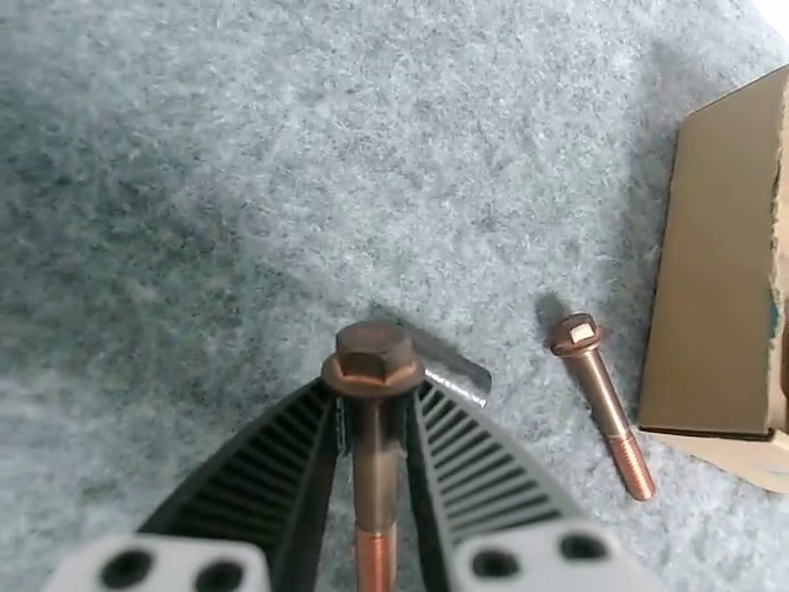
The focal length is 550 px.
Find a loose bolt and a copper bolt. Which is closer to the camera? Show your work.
Loose bolt: at (603, 405), depth: about 20.4 cm
Copper bolt: at (367, 371), depth: about 10.7 cm
Depths: 10.7 < 20.4
Answer: copper bolt
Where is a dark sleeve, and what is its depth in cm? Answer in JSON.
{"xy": [455, 374], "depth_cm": 17.5}
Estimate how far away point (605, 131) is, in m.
0.248
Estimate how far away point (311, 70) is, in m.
0.185
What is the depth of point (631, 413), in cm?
22.3
